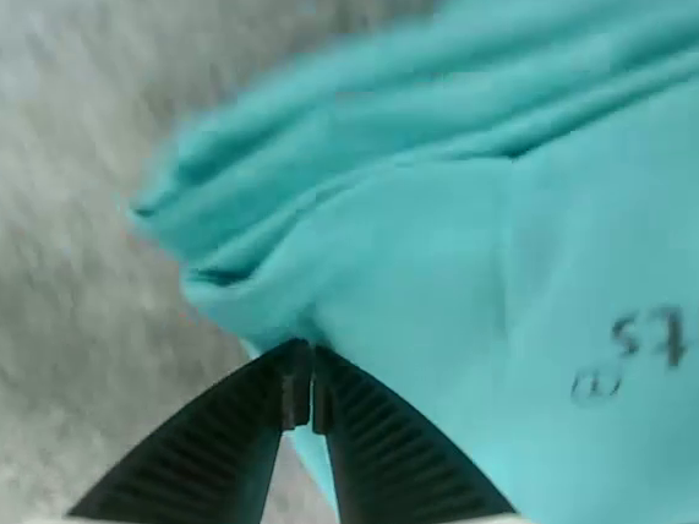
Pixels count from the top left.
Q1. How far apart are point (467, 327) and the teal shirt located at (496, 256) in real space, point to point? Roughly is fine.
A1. 0.02 m

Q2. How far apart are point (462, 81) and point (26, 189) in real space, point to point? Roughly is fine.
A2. 0.10 m

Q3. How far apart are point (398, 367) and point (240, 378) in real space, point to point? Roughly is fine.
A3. 0.05 m

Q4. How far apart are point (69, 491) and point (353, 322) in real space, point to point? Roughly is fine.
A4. 0.13 m

